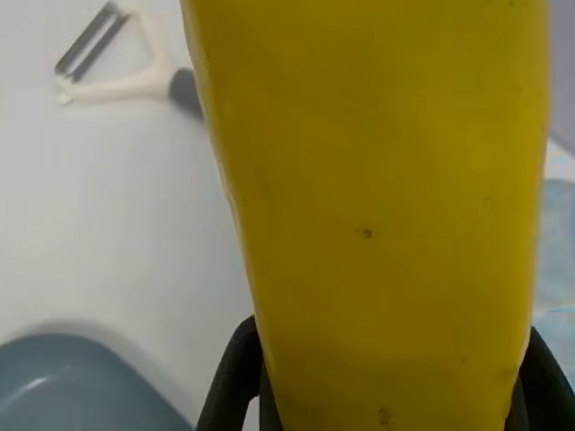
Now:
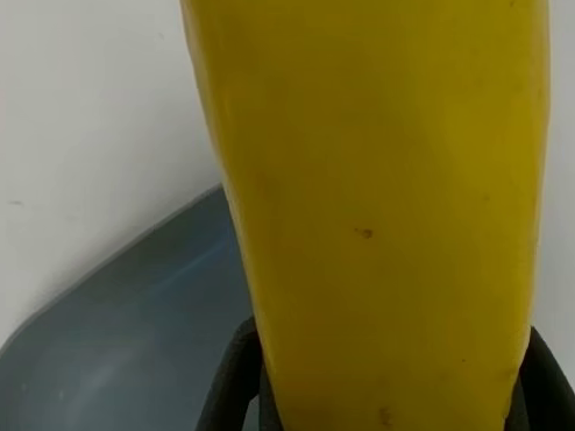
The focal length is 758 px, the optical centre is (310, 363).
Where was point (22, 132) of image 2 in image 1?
out of view
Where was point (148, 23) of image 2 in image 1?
out of view
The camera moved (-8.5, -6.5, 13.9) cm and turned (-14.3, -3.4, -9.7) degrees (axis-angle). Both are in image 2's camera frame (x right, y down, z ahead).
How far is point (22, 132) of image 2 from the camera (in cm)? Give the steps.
Same point in image 1: out of view, so can't triangulate
Depth ~ 20.7 cm
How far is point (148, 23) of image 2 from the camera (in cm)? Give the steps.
Same point in image 1: out of view, so can't triangulate
Depth ~ 20.9 cm
